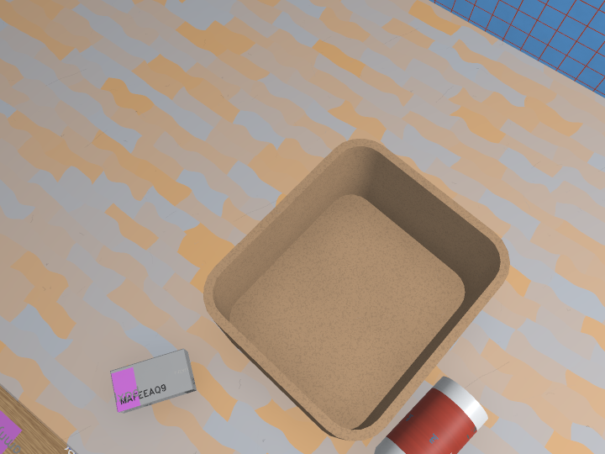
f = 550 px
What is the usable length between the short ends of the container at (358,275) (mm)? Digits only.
197
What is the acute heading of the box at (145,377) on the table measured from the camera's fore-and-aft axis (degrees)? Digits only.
73
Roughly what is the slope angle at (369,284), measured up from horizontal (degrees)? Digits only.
0
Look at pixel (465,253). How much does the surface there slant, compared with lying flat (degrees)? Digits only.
90
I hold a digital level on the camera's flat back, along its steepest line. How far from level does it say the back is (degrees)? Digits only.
20
